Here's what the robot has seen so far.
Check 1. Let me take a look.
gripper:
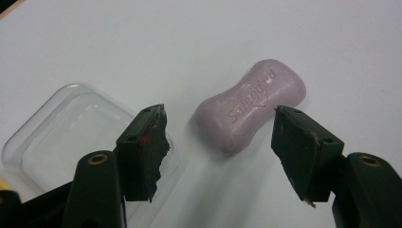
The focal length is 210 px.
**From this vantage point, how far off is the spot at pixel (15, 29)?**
260 millimetres.

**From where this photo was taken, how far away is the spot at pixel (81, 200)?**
53 millimetres.

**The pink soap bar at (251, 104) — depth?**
155 millimetres.

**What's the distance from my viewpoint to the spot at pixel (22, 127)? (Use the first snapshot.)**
199 millimetres.

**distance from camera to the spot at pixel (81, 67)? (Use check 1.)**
224 millimetres.

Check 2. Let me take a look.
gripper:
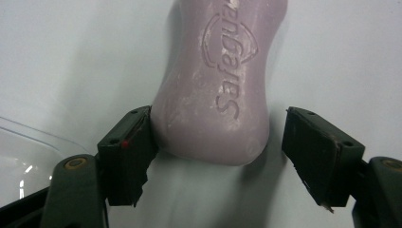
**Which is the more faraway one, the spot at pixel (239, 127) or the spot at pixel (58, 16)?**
The spot at pixel (58, 16).

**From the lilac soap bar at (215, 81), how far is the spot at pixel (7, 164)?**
115 millimetres.

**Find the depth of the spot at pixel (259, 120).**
74 millimetres.

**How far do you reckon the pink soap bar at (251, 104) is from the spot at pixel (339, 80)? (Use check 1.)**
102 millimetres.

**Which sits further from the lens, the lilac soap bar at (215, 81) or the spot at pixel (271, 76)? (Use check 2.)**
The spot at pixel (271, 76).

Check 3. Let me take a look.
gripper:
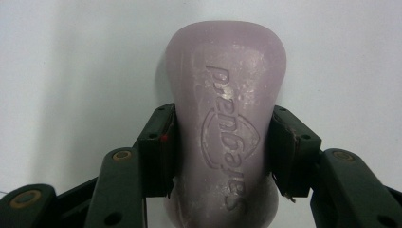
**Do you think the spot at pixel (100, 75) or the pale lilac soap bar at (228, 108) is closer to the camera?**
The pale lilac soap bar at (228, 108).

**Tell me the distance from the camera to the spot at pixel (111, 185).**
56 millimetres.

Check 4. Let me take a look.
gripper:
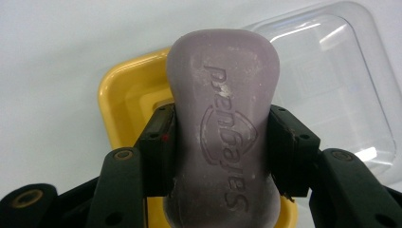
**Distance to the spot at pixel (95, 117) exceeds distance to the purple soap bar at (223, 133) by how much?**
80 millimetres.

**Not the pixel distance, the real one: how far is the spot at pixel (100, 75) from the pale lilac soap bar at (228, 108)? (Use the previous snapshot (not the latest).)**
74 millimetres.

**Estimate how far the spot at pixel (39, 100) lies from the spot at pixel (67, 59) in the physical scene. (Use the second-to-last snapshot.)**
27 millimetres.

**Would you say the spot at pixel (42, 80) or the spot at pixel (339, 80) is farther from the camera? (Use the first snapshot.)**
The spot at pixel (42, 80).

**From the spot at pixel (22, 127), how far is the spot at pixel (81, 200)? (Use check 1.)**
205 millimetres.

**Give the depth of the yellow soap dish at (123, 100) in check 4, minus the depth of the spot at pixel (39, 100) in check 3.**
24 millimetres.

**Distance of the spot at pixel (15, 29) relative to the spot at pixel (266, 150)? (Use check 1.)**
332 millimetres.

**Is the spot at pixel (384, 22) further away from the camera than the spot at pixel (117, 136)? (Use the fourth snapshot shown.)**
Yes.

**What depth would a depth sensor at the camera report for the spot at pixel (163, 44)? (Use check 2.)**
114 millimetres.

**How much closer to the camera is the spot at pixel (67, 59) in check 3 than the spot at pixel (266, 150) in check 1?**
65 millimetres.

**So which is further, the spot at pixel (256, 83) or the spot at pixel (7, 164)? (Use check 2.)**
The spot at pixel (7, 164).

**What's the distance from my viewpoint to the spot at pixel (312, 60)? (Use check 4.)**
153 millimetres.

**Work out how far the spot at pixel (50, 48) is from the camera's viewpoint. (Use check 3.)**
106 millimetres.

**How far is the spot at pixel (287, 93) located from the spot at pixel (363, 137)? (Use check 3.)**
48 millimetres.

